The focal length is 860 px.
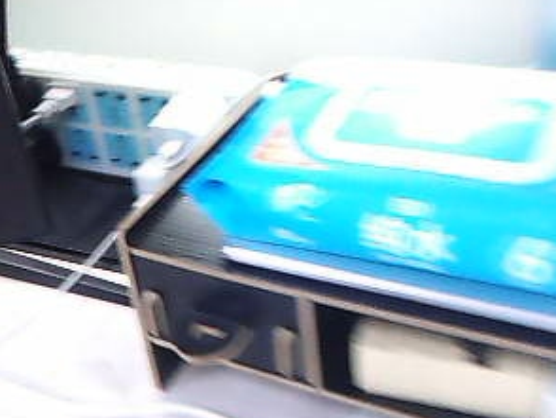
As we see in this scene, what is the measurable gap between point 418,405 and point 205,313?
118 mm

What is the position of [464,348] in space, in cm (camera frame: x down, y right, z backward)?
(6.6, 8.8, -41.2)

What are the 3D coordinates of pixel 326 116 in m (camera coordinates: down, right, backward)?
(-0.046, 0.024, -0.429)

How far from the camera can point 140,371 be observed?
0.53 m

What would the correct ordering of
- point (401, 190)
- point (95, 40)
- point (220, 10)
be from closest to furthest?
point (401, 190) < point (220, 10) < point (95, 40)

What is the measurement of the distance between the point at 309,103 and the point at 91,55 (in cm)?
31.7

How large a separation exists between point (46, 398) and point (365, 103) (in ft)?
0.87

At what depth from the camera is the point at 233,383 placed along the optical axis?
0.51 m

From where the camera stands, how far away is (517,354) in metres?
0.41

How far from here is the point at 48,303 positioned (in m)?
0.59

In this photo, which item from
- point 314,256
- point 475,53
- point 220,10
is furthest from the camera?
point 220,10

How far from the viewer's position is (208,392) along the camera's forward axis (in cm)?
50.7

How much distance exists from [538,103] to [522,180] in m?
0.07

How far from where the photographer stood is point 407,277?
391mm

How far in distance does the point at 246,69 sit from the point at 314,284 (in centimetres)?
27.8

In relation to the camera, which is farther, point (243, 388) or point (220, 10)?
point (220, 10)

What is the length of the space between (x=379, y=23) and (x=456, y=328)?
0.878ft

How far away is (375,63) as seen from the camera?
0.47 meters

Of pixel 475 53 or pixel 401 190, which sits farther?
pixel 475 53

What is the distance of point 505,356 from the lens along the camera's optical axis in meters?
0.41

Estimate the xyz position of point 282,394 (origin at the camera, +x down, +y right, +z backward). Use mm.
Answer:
(108, 3, -500)

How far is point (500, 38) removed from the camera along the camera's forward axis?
0.55 meters

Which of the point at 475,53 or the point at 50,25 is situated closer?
the point at 475,53
